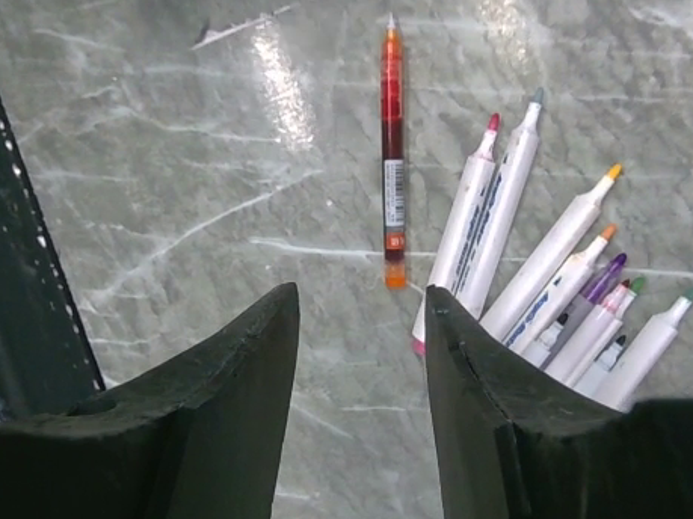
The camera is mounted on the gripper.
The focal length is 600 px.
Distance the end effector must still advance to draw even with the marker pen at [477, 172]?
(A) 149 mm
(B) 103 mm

B

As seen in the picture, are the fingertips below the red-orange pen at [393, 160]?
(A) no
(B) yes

B

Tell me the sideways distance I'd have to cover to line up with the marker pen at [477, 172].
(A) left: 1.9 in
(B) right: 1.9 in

B

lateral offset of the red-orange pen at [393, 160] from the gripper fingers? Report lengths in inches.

right: 0.4 in

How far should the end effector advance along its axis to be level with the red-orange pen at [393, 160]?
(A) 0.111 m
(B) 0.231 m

A

